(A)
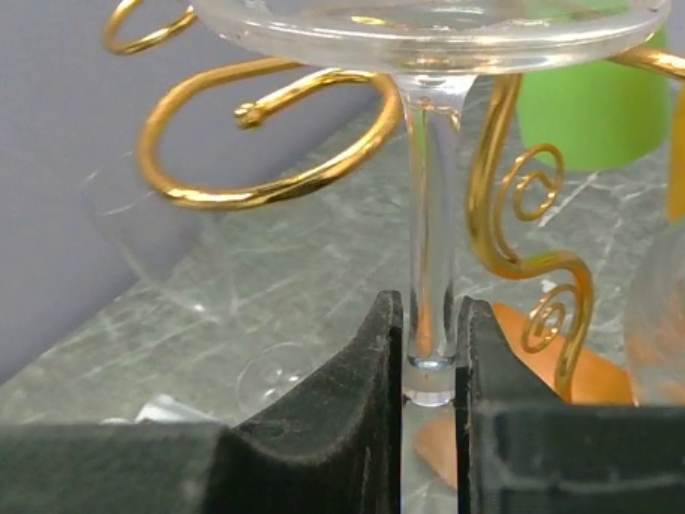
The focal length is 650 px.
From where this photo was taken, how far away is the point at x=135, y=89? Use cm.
It's about 60.2 cm away.
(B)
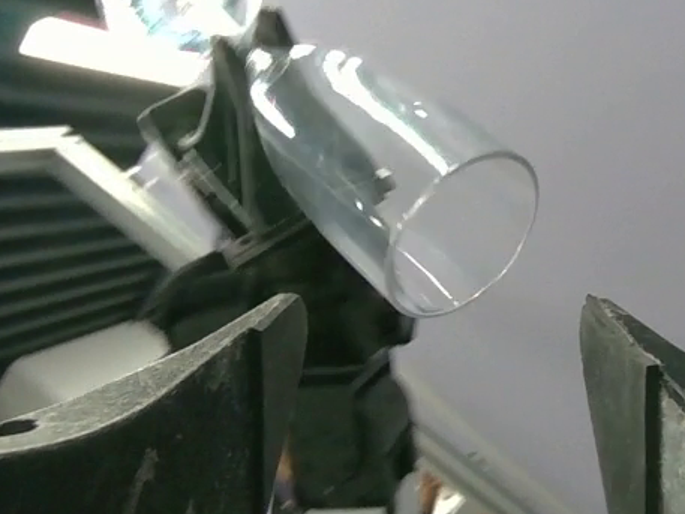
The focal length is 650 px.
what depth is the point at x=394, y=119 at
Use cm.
About 19.6 cm.
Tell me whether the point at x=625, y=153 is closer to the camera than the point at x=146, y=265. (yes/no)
Yes
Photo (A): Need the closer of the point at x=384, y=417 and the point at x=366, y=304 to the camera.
The point at x=384, y=417 is the nearer one.
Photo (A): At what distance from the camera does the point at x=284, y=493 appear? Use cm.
4.7 cm or so.
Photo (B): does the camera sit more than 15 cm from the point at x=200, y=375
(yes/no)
No
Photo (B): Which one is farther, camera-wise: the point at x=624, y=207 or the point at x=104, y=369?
The point at x=104, y=369 is further away.
